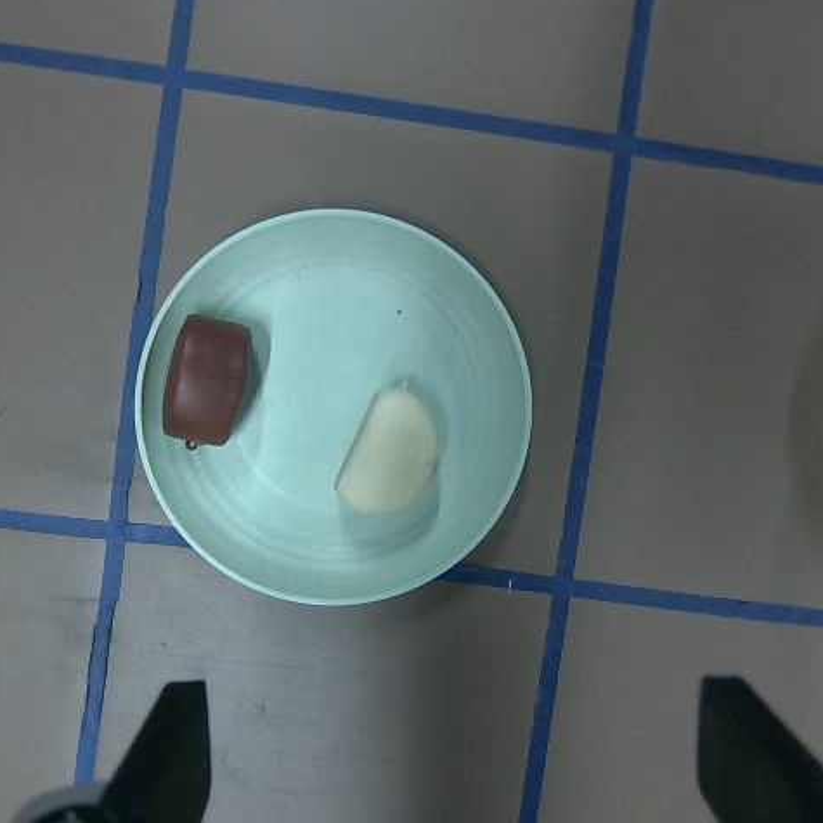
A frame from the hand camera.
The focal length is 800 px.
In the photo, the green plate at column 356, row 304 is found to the left of the gripper.
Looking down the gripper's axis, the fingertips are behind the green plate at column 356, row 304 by 276mm.
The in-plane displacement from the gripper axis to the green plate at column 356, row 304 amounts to 28mm left and 85mm up.
